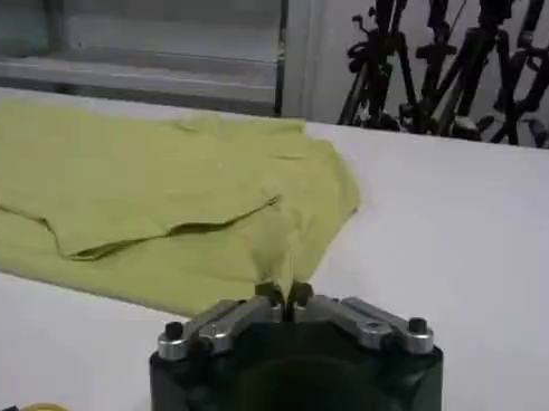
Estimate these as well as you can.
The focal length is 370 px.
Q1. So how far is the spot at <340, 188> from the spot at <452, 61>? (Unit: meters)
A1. 0.905 meters

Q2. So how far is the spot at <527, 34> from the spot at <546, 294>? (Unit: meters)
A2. 1.104 meters

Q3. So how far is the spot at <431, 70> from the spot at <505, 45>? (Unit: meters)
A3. 0.214 meters

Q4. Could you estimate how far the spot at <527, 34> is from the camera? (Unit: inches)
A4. 41.4 inches

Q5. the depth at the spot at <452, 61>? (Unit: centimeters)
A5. 104.2 centimeters

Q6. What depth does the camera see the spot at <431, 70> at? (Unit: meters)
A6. 1.026 meters

